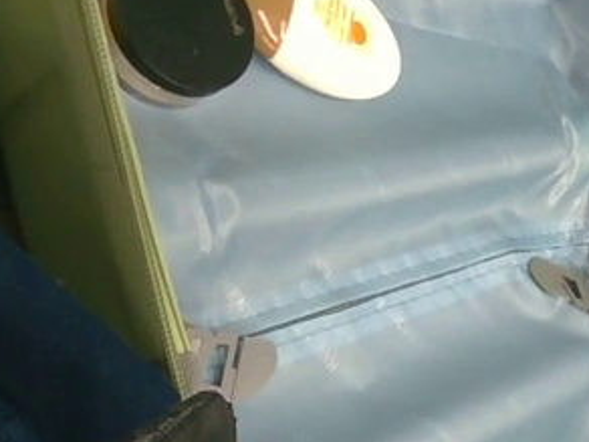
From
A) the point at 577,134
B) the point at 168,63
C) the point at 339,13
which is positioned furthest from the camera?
the point at 577,134

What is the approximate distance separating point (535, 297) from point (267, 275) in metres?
0.19

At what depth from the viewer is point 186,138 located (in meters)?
0.39

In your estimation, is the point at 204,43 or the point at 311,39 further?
the point at 311,39

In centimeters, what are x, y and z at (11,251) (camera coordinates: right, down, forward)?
(-6.7, 0.8, 22.9)

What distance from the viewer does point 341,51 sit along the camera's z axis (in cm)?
43.6

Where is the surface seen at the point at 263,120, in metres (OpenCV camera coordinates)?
(-0.012, -0.046, 0.420)

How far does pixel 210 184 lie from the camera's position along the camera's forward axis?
38.4 centimetres

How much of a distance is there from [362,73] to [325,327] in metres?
0.13

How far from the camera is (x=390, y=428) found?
1.399 ft

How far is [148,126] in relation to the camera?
37.9 centimetres

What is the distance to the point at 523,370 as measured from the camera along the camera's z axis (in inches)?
18.99

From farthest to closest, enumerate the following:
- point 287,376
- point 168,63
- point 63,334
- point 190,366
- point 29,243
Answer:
1. point 287,376
2. point 168,63
3. point 29,243
4. point 190,366
5. point 63,334

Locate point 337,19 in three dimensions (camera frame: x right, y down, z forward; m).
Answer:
(0.023, -0.096, 0.433)

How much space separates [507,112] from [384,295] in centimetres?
14.8

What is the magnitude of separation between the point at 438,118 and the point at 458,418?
165 mm

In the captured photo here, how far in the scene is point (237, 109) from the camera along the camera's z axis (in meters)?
0.41

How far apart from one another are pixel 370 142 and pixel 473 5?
13.0 cm

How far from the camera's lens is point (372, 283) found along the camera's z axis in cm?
44.1

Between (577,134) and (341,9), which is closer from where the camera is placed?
(341,9)

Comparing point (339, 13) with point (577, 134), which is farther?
point (577, 134)

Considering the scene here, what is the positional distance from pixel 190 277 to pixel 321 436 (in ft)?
0.32

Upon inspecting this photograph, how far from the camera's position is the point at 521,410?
47.3cm
